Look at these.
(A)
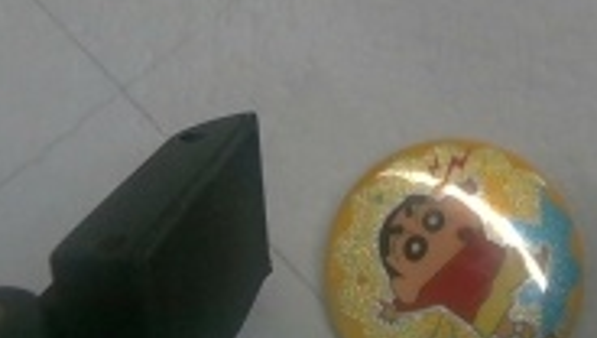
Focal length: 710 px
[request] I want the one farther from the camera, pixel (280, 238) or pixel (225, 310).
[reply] pixel (280, 238)
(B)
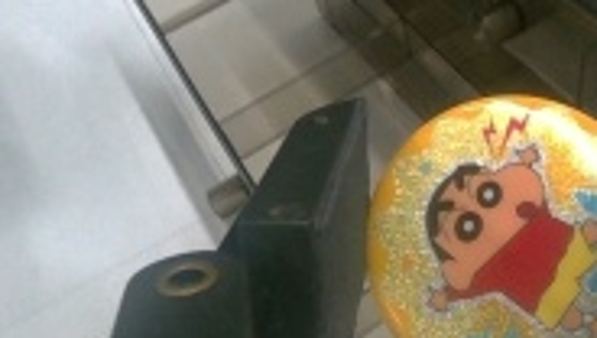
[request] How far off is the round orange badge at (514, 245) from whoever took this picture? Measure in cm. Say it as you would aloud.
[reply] eight centimetres
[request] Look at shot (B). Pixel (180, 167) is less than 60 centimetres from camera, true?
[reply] yes
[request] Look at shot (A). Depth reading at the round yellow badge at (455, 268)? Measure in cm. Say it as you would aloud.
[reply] twelve centimetres
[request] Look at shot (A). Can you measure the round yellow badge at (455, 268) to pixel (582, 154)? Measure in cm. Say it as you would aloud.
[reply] three centimetres
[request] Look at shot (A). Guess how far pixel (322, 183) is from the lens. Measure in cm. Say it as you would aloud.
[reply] thirteen centimetres
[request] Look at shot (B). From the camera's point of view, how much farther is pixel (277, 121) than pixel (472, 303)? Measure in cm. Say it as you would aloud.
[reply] nineteen centimetres
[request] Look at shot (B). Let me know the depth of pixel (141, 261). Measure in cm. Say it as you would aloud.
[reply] twenty-five centimetres
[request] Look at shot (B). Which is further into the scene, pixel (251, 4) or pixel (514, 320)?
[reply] pixel (251, 4)
